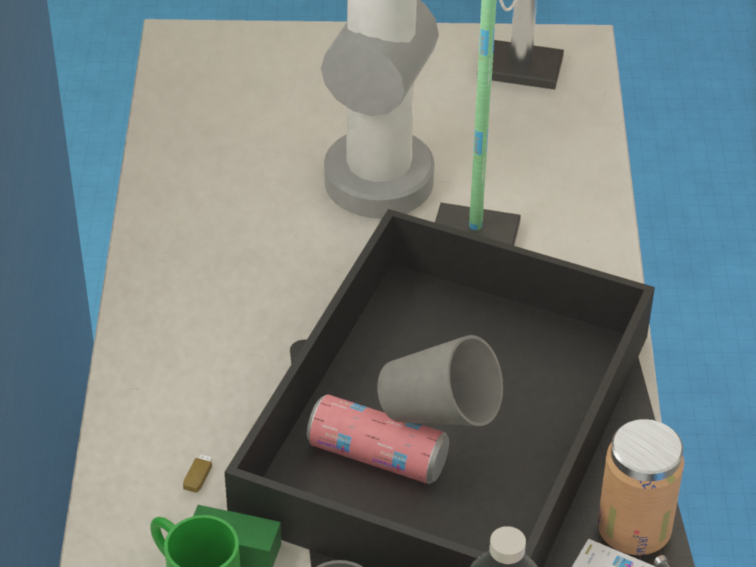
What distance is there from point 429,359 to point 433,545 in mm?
181

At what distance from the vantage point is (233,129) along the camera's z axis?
2.324 metres

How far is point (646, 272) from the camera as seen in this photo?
10.619ft

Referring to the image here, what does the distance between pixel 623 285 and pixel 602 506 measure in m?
0.275

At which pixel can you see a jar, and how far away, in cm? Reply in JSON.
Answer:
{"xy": [641, 487], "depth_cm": 180.5}

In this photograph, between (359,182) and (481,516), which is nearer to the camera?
(481,516)

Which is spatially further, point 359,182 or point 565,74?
point 565,74

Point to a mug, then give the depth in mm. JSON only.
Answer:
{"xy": [196, 542], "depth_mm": 1836}

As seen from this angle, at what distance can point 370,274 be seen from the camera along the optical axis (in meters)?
2.092

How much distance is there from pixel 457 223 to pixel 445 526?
41.9cm

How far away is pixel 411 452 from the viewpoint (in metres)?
1.907

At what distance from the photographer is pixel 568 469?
1860mm

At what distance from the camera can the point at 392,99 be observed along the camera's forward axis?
2092 mm

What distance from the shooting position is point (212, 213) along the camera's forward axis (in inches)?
87.39

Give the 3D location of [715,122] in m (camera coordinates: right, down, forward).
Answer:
(0.604, -0.289, 3.511)

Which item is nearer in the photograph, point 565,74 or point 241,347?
point 241,347

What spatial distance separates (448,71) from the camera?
2.405m

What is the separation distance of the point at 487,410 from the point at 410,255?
29.8cm

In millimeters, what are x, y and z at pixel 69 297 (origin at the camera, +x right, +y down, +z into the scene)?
(-421, 20, 2673)
